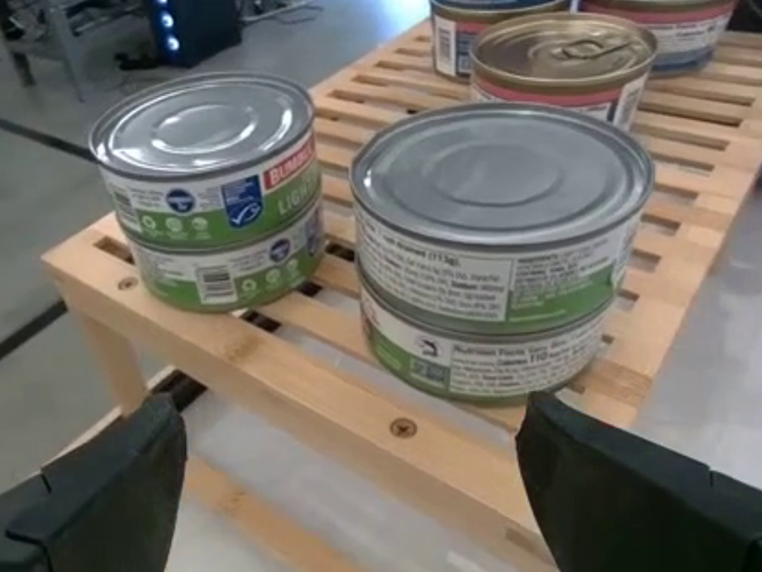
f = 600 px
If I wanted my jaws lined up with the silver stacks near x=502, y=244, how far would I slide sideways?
right by 0.04 m
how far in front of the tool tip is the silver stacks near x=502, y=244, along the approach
0.05 m
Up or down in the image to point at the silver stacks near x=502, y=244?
up
